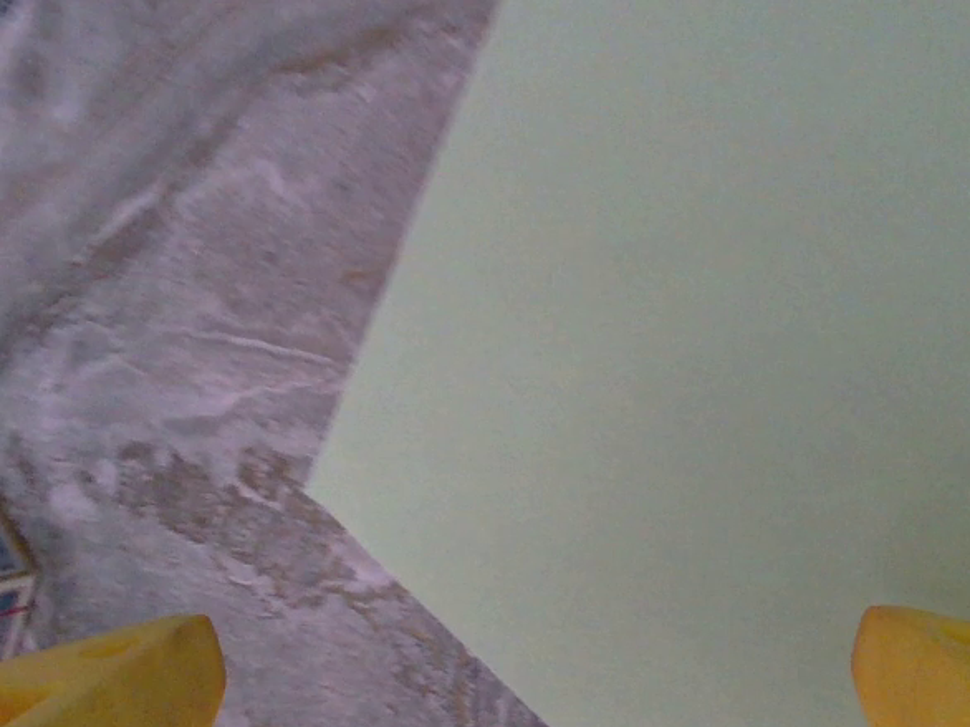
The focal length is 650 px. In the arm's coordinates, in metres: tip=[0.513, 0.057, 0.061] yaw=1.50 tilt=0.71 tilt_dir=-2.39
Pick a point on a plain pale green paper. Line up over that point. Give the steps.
Plain pale green paper: pixel (704, 385)
Going straight down, the gripper lands at: (642, 581)
Error right in the image ≈ 0.013 m
Error up in the image ≈ 0.038 m
Image right, in the arm's axes = (cos(yaw), sin(yaw)) = (cos(1.50), sin(1.50)) = (0.071, 0.997)
Image up, in the arm's axes = (-sin(yaw), cos(yaw)) = (-0.997, 0.071)
Move = error right × image right + error up × image up = 0.013 × (0.071, 0.997) + 0.038 × (-0.997, 0.071) = (-0.037, 0.016) m
Goal = tip + move = (0.513, 0.057) + (-0.037, 0.016) = (0.476, 0.073) m
Length of the move = √((-0.037)² + 0.016²) = 0.040 m
Lined up before the move (within 0.02 m)? 0.040 ≥ 0.02, so no
